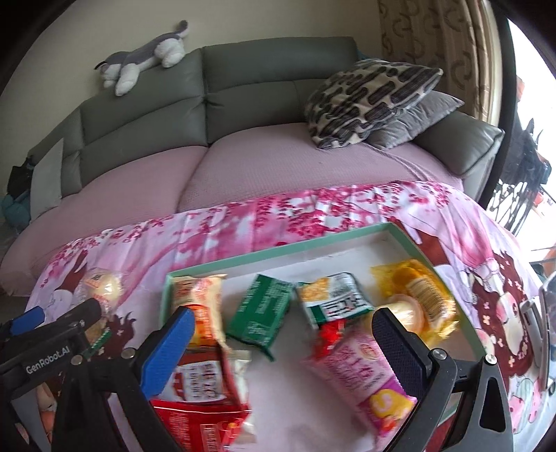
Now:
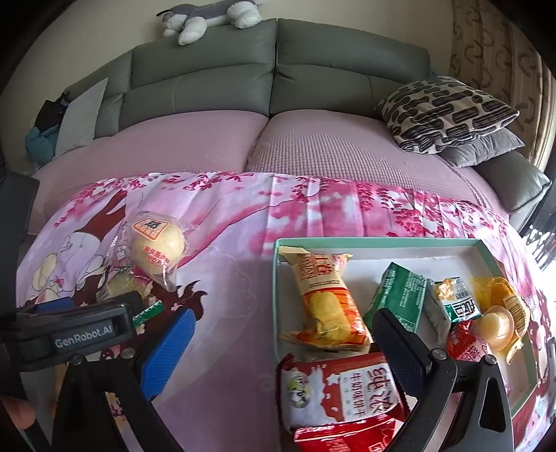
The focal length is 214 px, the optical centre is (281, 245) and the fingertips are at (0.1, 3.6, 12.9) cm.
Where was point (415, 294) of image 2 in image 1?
[275, 300]
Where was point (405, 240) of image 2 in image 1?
[288, 247]
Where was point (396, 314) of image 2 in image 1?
[251, 320]
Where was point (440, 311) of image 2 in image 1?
[304, 313]
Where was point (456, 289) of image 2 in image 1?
[332, 286]
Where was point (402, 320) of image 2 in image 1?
[257, 325]
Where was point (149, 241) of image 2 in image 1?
[95, 289]
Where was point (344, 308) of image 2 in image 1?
[196, 319]
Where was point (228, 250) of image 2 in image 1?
[149, 286]
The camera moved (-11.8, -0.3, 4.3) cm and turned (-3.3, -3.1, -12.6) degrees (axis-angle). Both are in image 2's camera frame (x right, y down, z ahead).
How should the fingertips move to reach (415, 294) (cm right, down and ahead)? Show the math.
Match in image 1: (275, 300)
Lens distortion: too large to triangulate
Depth ≈ 15.3 cm
Right of the camera ≈ 11.4 cm
Down from the camera ≈ 4.2 cm
From the fingertips = (right, down, depth) - fingertips = (11.4, 4.2, 15.3) - (0.1, 3.6, 12.9) = (11.3, 0.6, 2.4) cm
Between the fingers? no
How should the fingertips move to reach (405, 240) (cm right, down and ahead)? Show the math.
Match in image 1: (288, 247)
Lens distortion: too large to triangulate
Depth ≈ 19.8 cm
Right of the camera ≈ 12.9 cm
Down from the camera ≈ -0.5 cm
From the fingertips = (right, down, depth) - fingertips = (12.9, -0.5, 19.8) - (0.1, 3.6, 12.9) = (12.8, -4.1, 6.9) cm
Between the fingers? no
